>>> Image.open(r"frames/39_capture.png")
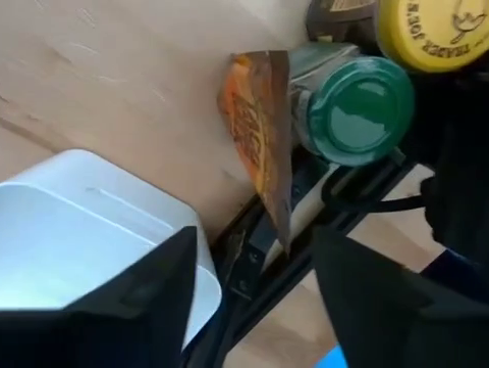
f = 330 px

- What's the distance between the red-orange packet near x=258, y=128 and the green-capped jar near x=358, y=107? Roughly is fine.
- 4 centimeters
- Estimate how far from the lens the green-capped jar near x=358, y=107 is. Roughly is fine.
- 13 centimeters
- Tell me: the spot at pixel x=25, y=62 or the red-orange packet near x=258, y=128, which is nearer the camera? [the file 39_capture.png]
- The red-orange packet near x=258, y=128
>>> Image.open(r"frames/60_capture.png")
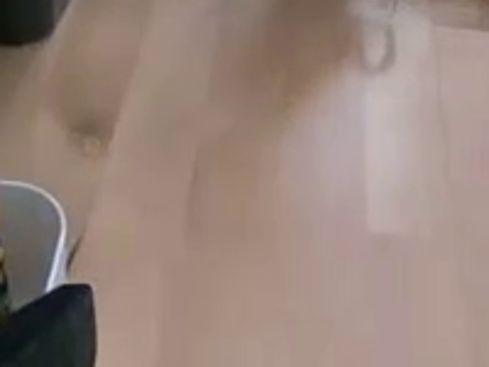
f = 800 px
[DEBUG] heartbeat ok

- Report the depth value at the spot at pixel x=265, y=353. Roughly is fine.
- 36 centimeters
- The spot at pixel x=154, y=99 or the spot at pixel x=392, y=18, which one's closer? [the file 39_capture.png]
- The spot at pixel x=392, y=18
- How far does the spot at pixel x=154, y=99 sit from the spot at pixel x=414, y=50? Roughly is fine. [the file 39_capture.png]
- 16 centimeters
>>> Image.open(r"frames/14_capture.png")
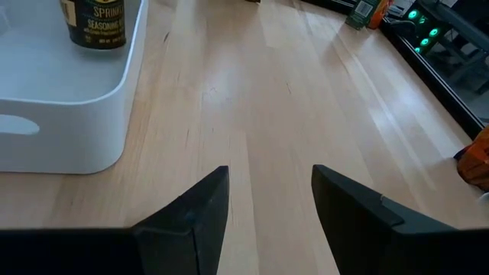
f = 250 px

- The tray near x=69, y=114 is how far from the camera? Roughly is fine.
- 13 centimeters
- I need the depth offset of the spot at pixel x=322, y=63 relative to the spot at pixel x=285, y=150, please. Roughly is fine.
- 15 centimeters
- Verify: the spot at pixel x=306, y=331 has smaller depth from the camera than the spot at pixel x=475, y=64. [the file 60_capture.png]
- Yep
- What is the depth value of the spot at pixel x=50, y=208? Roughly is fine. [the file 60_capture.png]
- 30 centimeters
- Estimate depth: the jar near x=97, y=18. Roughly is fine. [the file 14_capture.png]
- 22 centimeters
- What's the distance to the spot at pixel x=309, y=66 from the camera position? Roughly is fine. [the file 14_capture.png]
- 39 centimeters
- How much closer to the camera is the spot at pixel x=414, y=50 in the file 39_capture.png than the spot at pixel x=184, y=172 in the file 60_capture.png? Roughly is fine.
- 30 centimeters
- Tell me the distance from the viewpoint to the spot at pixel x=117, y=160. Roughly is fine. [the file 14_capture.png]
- 20 centimeters
